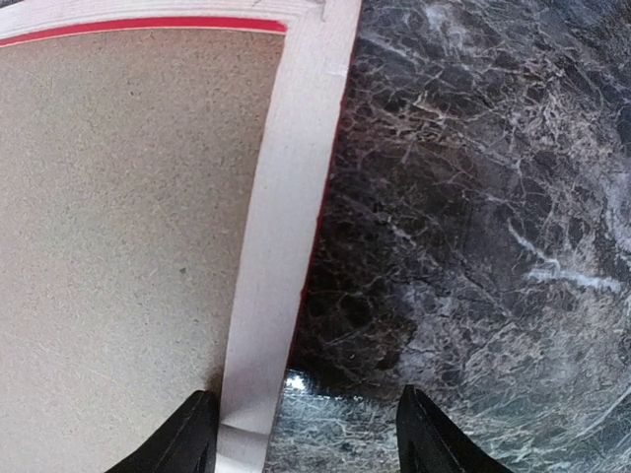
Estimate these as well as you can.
(1) Of the spot at (440,456) and the spot at (525,381), which one is farther from the camera?
Solution: spot at (525,381)
(2) what is distance of the spot at (202,169) to the camera
Give it in cm. Roughly is fine.
Solution: 9
(3) does the camera sit more than 20 centimetres from the spot at (535,18)
Answer yes or no.
Solution: No
(4) Find the real distance, not the image one, between the spot at (535,18) and the spot at (525,381). Give it in cm. Roughly is fine.
Solution: 13
